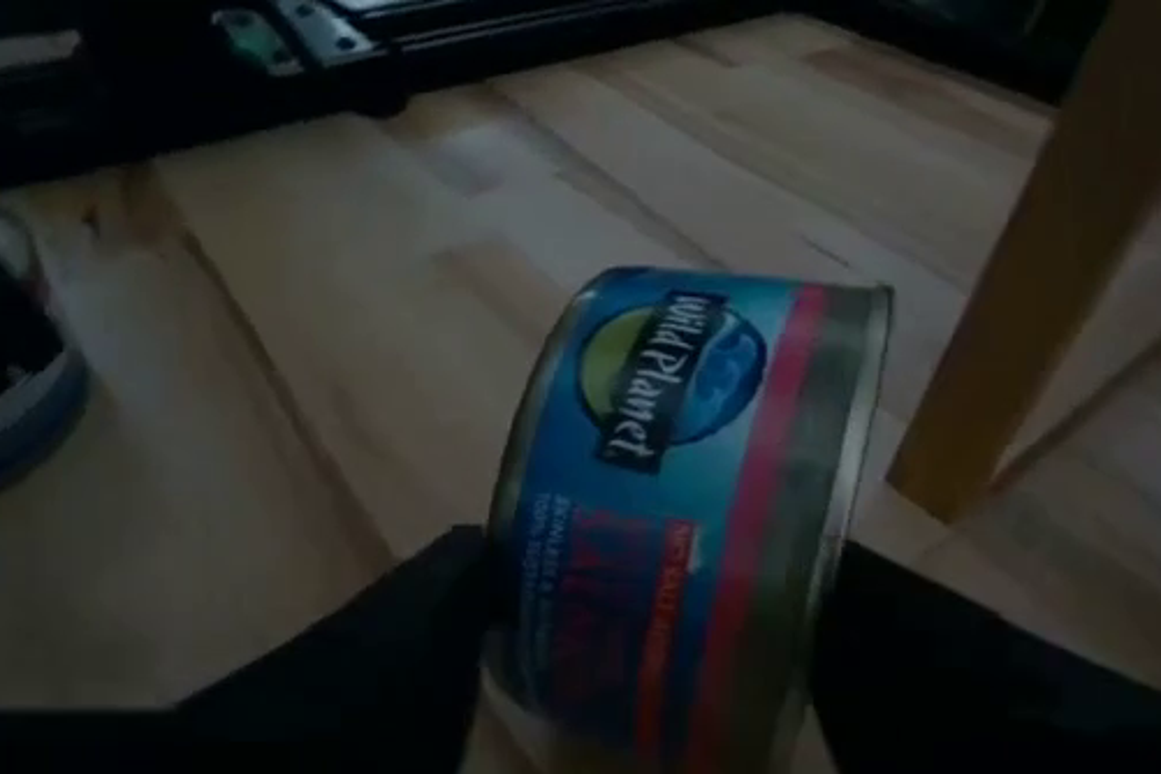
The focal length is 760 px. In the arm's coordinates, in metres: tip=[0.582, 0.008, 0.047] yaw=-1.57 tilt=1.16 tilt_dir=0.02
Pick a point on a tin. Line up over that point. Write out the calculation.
Tin: at (691, 501)
Where the gripper would land: (643, 549)
Gap right in the picture: about 0.004 m
Gap up in the picture: about -0.008 m (measured in the arm's xy plane; from this camera angle, the point appears above the landing spot)
Picture right, in the arm's axes = (cos(yaw), sin(yaw)) = (cos(-1.57), sin(-1.57)) = (0.001, -1.000)
Picture up, in the arm's axes = (-sin(yaw), cos(yaw)) = (1.000, 0.001)
Move = gap right * picture right + gap up * picture up = 0.004 * (0.001, -1.000) + (-0.008) * (1.000, 0.001) = (-0.008, -0.004) m
New position = tip + move = (0.582, 0.008) + (-0.008, -0.004) = (0.574, 0.004) m
Distance to move = sqrt((-0.008)^2 + (-0.004)^2) = 0.009 m
Lined up before the move (within 0.02 m)? 0.009 < 0.02, so yes
